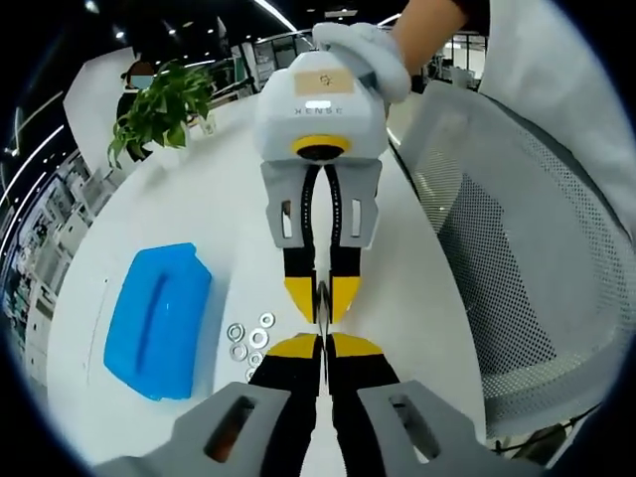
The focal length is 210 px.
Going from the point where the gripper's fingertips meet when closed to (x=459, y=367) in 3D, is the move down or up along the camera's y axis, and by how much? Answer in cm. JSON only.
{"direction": "down", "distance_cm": 4.9}

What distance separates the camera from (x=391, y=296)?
0.594 ft

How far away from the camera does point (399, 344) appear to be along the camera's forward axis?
0.495ft

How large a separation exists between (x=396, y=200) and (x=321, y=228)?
4.18 inches

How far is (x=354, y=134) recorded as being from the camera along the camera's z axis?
8.2 centimetres

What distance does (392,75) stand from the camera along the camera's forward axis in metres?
0.072

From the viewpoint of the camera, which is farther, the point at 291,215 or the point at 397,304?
the point at 397,304

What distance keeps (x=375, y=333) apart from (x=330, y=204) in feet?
0.570

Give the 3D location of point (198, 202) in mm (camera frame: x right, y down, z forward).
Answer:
(-235, -70, 343)

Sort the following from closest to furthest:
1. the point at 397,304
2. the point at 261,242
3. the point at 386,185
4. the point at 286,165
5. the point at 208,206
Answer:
1. the point at 286,165
2. the point at 397,304
3. the point at 261,242
4. the point at 386,185
5. the point at 208,206

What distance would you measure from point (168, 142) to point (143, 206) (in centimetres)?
19.2

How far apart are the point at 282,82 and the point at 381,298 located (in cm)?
17.9

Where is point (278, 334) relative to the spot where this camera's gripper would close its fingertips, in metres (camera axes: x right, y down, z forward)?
(-0.043, 0.027, 0.057)

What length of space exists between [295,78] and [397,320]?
18.6cm

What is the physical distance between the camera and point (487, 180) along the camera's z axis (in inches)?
7.62

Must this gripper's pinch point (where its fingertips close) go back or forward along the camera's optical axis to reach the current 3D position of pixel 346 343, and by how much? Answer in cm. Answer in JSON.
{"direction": "back", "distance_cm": 2.2}

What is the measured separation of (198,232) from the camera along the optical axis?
11.26 inches

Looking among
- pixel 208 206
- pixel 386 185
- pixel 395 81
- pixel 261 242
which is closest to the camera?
pixel 395 81

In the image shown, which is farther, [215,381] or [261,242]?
[261,242]

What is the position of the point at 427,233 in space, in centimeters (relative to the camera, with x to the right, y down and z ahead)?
(12.1, -0.7, 22.0)

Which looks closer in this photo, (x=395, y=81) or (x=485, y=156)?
(x=395, y=81)

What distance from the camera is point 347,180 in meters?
0.138

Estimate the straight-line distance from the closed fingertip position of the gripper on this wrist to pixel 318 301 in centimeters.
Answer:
4.9

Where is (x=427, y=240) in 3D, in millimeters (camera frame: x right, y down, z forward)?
(117, 2, 213)

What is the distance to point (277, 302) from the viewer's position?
0.195 meters

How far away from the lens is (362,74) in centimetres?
7.3

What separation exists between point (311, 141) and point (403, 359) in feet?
0.549
